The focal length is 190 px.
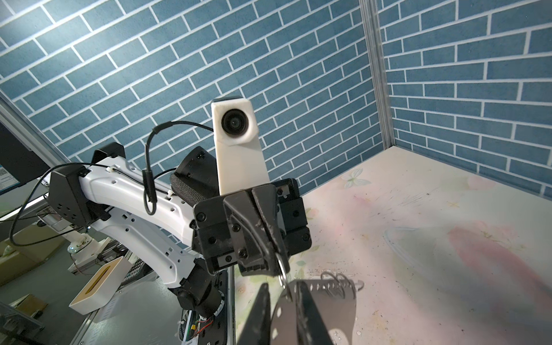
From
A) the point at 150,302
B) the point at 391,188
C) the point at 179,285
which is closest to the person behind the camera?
the point at 179,285

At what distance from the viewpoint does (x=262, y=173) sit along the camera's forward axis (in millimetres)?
177

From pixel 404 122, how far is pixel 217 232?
77.7 centimetres

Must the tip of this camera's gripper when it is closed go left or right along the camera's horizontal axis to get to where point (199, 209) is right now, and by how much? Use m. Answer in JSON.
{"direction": "left", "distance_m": 0.062}

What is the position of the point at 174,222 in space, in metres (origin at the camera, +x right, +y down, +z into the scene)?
(-0.147, 0.055, 0.268)

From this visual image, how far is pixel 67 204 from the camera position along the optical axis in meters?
0.266

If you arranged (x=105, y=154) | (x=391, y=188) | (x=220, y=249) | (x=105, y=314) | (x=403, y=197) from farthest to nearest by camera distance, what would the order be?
1. (x=105, y=314)
2. (x=391, y=188)
3. (x=403, y=197)
4. (x=105, y=154)
5. (x=220, y=249)

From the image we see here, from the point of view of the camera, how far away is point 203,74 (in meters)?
0.580

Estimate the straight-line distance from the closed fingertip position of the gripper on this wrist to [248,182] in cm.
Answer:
9.6

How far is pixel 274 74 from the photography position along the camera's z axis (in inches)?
24.61

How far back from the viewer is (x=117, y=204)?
0.276 metres

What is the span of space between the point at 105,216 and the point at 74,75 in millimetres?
459

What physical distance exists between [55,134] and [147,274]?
0.525 metres

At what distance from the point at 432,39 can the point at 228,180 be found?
2.084ft

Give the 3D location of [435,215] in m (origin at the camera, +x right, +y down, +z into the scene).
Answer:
(0.373, 0.078, 0.470)

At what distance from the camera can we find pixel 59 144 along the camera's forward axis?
0.560m

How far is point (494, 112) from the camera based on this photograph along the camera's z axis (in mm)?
438

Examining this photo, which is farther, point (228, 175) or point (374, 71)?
point (374, 71)

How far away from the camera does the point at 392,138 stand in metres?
0.791

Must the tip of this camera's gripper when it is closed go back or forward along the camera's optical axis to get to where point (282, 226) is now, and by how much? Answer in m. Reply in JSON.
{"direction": "forward", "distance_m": 0.059}

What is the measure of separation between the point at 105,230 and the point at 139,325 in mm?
436

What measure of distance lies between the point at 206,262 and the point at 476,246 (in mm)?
502

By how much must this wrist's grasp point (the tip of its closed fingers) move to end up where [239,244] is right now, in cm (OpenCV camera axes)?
(-3.1, -0.3, 5.7)

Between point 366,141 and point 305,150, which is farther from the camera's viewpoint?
point 366,141

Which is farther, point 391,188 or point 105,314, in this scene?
point 105,314

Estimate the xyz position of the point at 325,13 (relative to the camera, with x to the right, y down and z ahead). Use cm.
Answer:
(13.5, -48.1, 59.7)

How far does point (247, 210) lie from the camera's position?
0.449ft
